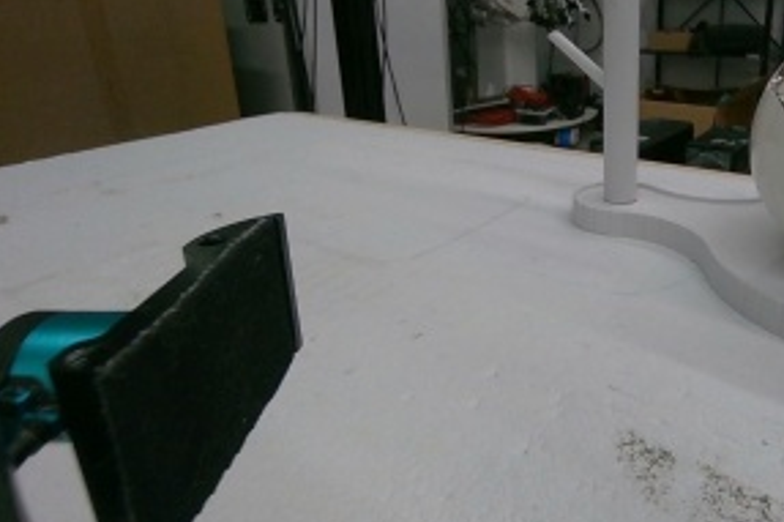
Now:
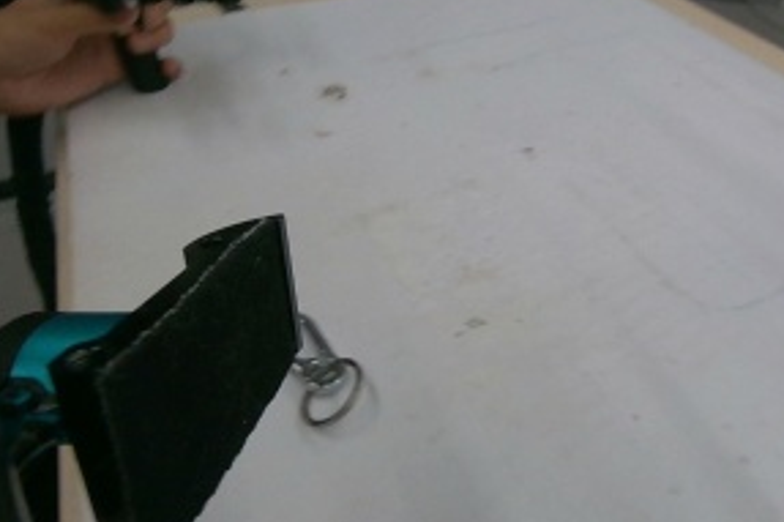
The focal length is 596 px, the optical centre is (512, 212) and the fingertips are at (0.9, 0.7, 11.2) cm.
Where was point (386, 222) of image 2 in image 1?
[42, 287]
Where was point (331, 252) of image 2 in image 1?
out of view
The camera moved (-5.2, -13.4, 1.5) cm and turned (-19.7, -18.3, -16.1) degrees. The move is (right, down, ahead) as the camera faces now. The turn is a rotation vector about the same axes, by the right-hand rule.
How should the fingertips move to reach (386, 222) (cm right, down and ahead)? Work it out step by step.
Match in image 1: (42, 287)
Lens distortion: small
Corrected for the turn = (42, 287) rotated by (19.7, 18.3, 16.1) degrees = (306, -9)
Shift in y = -9 - 222 = -231 px
Pixels from centre = -9 - 212 = -221 px
Depth = (focal length × move down - pixels from centre × move ahead) / shift = (596 × (-13.4) - (-221) × 1.5) / (-231) = (-7986.4 - (-331.5)) / (-231) = -7654.9 / (-231) = 33.1 cm
Right of the camera = (x - centre x) × depth / focal length = (386 - 512) × 33.1 / 596 = -7.0 cm
Down from the camera = (y - centre y) × depth / focal length = (222 - 212) × 33.1 / 596 = 0.6 cm
Offset = (right, down, depth) - fingertips = (-7.0, 0.6, 33.1) - (0.9, 0.7, 11.2) = (-7.9, -0.1, 21.9) cm
Between the fingers? no
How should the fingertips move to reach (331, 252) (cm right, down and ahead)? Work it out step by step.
Match in image 1: out of view, so can't triangulate
Estimated depth ≈ 31.2 cm
Right of the camera = (x - centre x) × depth / focal length = (331 - 512) × 31.2 / 596 = -9.5 cm
Down from the camera = (y - centre y) × depth / focal length = (252 - 212) × 31.2 / 596 = 2.1 cm
Offset = (right, down, depth) - fingertips = (-9.5, 2.1, 31.2) - (0.9, 0.7, 11.2) = (-10.4, 1.4, 20.0) cm
Between the fingers? no
